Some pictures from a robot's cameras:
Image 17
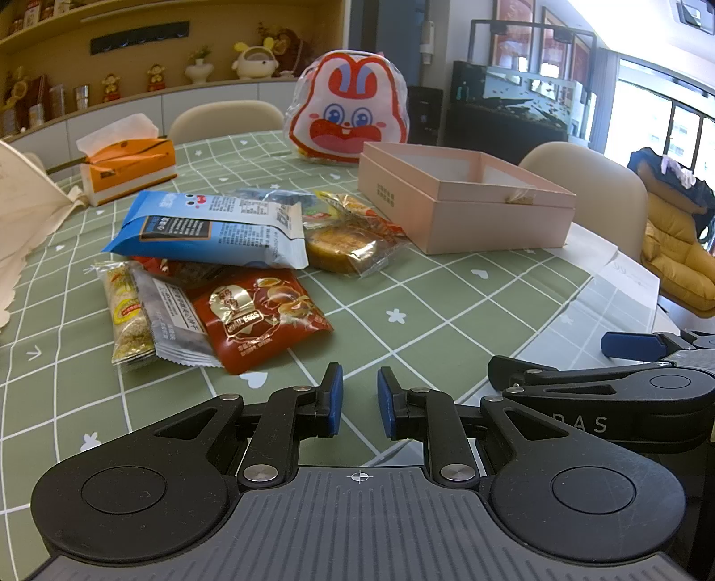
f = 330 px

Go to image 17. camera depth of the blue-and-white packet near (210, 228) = 8.4 in
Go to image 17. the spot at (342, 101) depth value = 19.4 in
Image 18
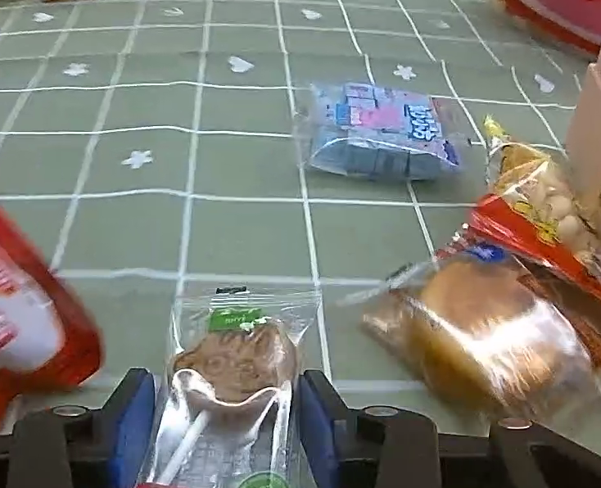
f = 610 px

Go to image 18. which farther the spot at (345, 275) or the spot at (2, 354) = the spot at (345, 275)
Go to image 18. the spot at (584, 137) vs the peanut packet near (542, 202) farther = the spot at (584, 137)
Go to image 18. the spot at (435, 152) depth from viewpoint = 10.8 in
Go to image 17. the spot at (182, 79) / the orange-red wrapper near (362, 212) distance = 59.5 in
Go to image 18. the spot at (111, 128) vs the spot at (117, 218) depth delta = 2.0 in
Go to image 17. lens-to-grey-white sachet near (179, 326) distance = 6.4 in
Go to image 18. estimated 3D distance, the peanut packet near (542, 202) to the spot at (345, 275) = 3.4 in
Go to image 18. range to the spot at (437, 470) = 3.1 in
